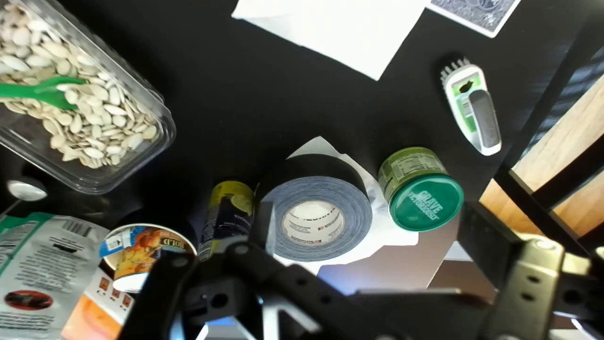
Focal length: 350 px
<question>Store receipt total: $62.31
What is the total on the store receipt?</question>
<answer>$62.31</answer>
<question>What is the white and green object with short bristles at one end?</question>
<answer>It is a small handheld brush.</answer>
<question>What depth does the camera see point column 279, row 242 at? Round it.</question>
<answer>Approximately 46 cm.</answer>
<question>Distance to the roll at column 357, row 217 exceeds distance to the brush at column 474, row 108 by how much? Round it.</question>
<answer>Approximately 11 cm.</answer>
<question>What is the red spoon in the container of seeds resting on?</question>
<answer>The spoon is green; it rests on the seeds.</answer>
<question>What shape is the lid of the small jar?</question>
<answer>Round</answer>
